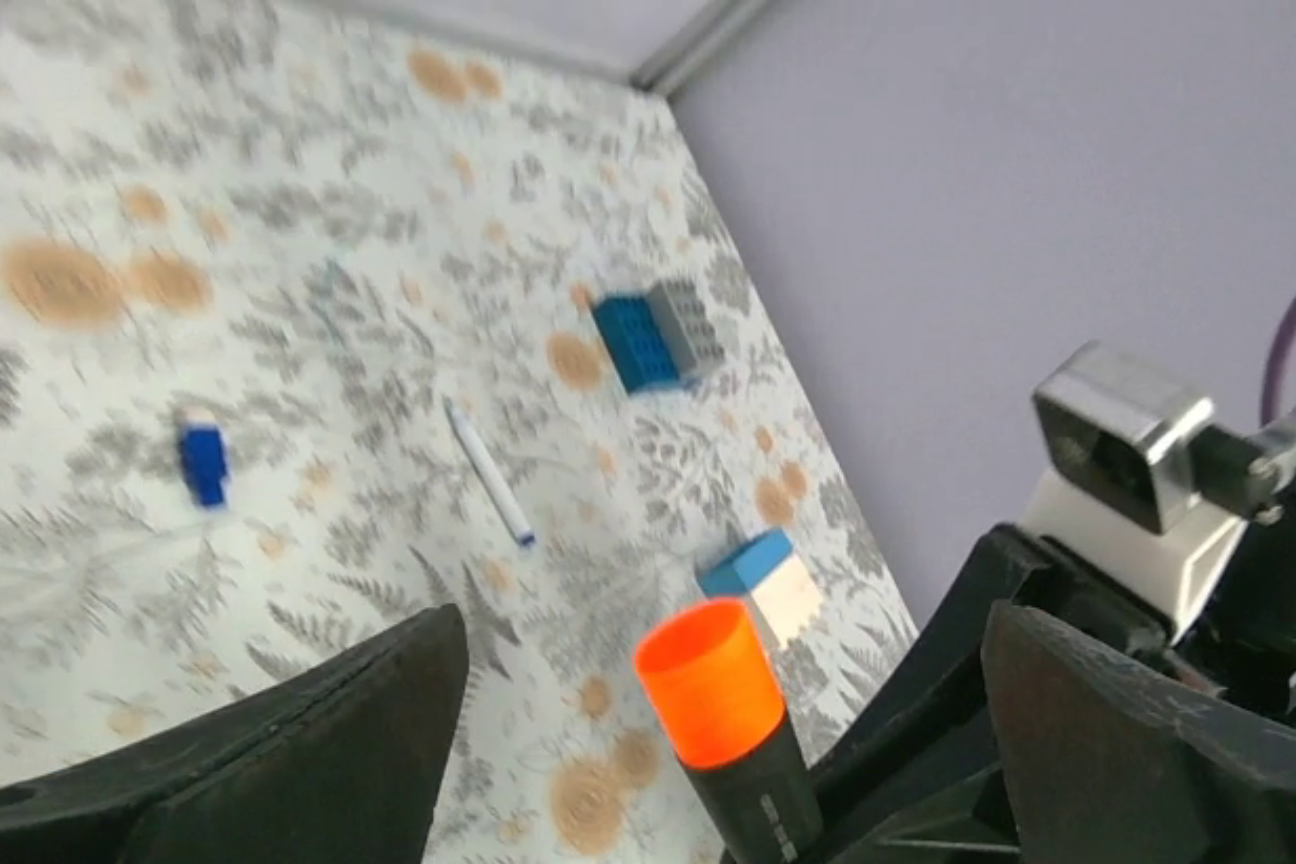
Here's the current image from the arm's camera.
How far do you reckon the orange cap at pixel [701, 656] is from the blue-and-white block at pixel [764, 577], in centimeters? Approximately 37.9 cm.
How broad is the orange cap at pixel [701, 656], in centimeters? Looks like 2.6 cm.
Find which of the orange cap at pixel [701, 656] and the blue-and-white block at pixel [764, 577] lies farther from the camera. I'd go with the blue-and-white block.
